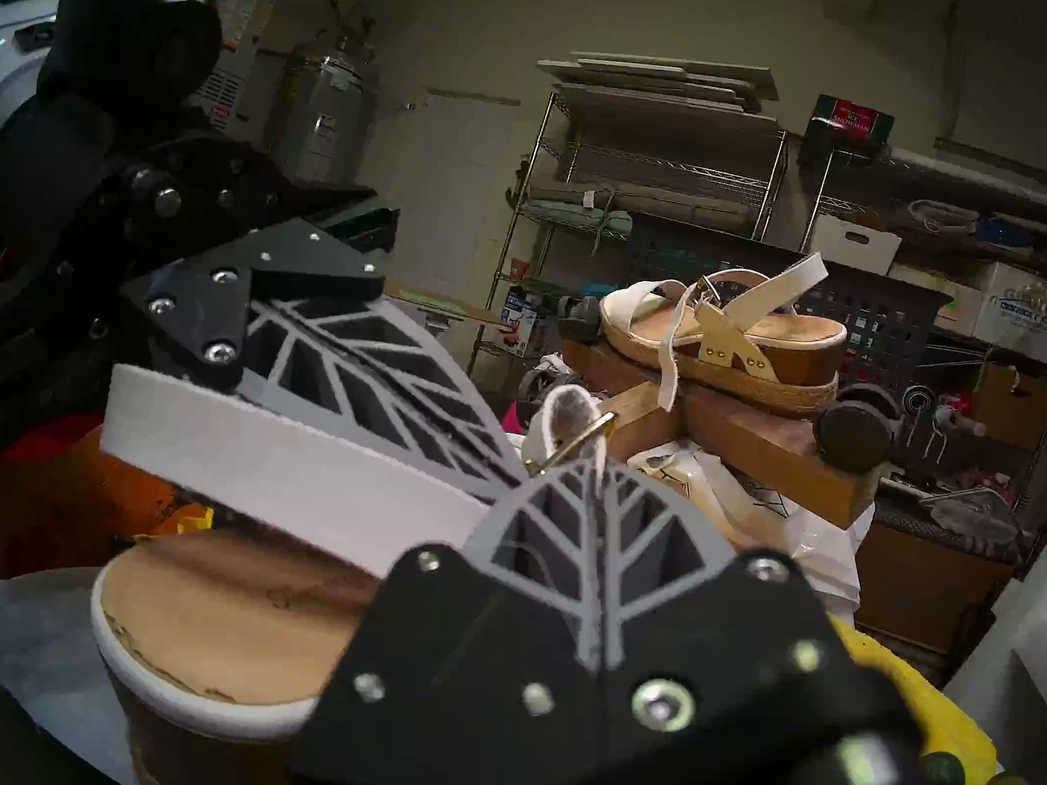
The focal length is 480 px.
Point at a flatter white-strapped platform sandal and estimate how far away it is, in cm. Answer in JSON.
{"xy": [775, 358], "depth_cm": 33.3}
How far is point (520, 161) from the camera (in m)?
3.01
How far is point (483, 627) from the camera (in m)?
0.06
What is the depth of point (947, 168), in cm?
184.4
